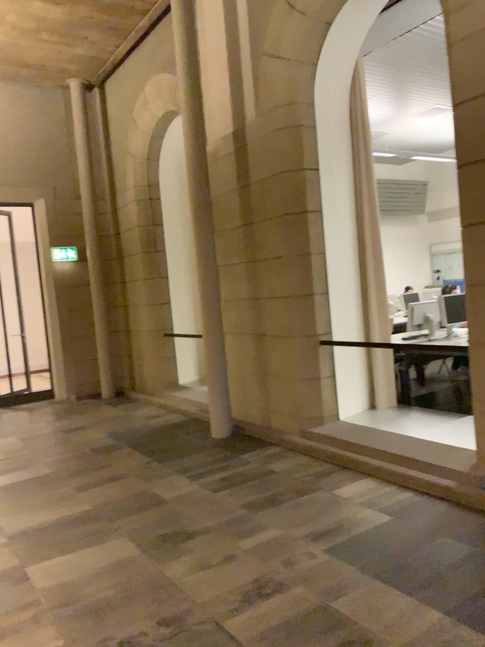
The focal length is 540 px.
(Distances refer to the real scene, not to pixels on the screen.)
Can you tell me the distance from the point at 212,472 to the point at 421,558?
1.97 m

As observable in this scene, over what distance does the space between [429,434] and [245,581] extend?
89.2 inches

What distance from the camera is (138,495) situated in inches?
157

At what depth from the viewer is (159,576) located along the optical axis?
281 cm

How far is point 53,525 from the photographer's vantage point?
3.57m

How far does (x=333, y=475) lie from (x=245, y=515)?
93 centimetres

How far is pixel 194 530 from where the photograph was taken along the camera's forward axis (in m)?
3.31

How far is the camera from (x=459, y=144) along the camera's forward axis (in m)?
3.50

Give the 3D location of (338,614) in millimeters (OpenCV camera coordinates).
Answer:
(426, 1305, 2361)

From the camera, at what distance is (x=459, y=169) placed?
3.51 m

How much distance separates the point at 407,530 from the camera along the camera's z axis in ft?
10.1

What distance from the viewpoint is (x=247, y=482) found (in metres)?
4.07

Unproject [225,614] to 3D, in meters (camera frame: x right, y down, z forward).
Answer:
(-0.07, 1.34, 2.43)

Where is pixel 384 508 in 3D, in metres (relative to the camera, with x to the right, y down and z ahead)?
(0.90, 1.21, 3.42)

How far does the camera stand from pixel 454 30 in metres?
3.41
